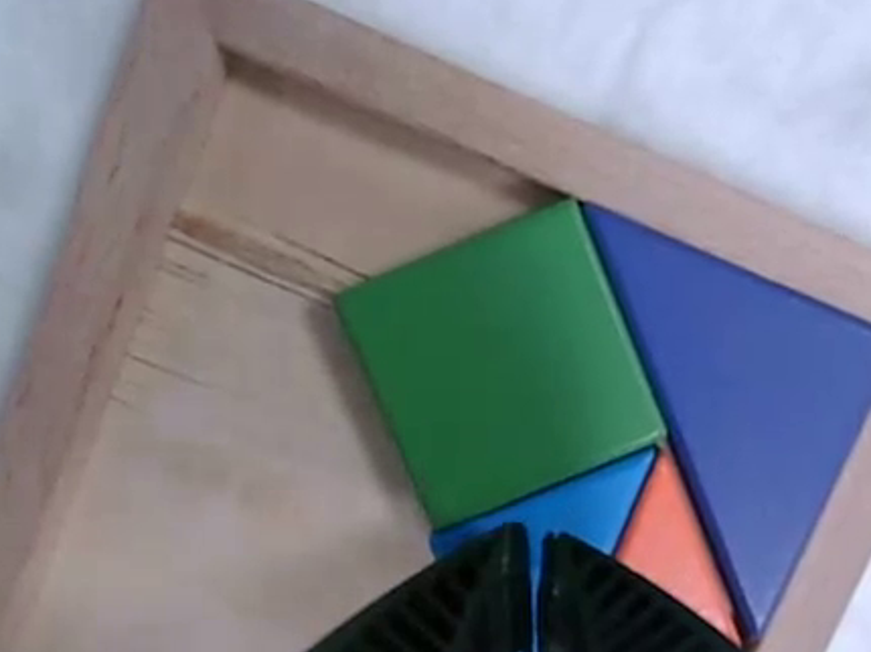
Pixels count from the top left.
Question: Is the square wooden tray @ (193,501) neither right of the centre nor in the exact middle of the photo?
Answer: Yes

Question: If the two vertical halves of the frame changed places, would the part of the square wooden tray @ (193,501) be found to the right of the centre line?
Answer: Yes

